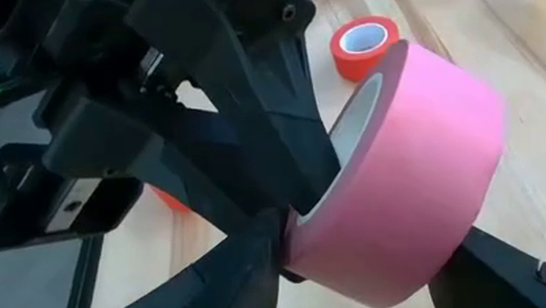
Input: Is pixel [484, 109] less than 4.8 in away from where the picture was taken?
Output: Yes.
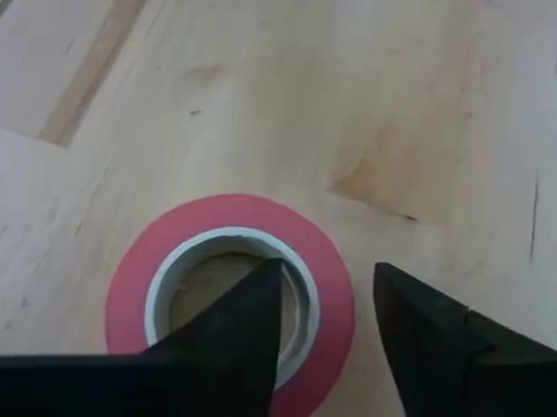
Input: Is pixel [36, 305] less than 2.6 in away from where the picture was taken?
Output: No.
